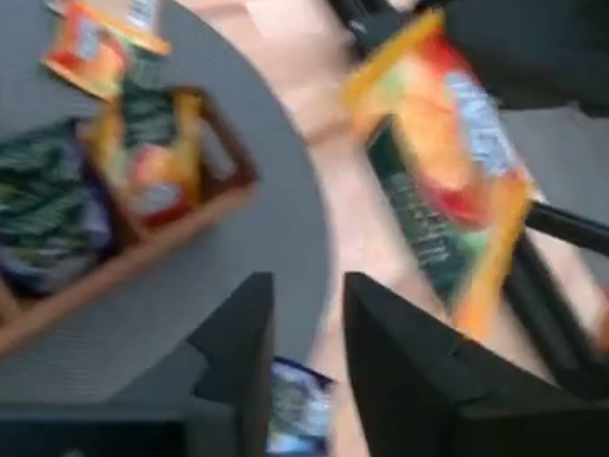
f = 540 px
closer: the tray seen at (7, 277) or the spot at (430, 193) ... The spot at (430, 193).
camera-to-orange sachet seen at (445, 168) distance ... 0.15 m.
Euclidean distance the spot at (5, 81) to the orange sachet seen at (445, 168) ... 0.28 m.
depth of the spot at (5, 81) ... 0.31 m.
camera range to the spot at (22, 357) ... 0.27 m.
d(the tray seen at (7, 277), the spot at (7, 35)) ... 0.16 m.
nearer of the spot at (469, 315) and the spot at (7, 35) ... The spot at (469, 315).
